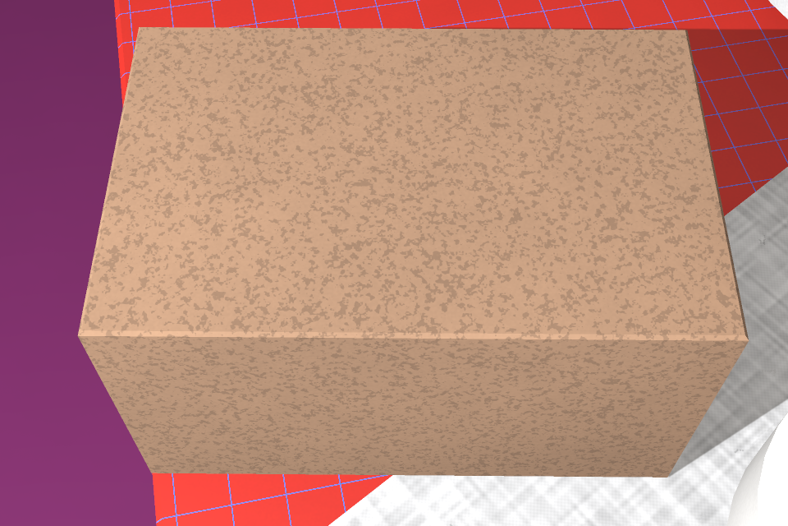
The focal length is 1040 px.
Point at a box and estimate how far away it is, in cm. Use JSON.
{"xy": [413, 253], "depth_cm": 21.6}
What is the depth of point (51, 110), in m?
1.154
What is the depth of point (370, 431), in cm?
24.4
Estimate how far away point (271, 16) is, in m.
0.359
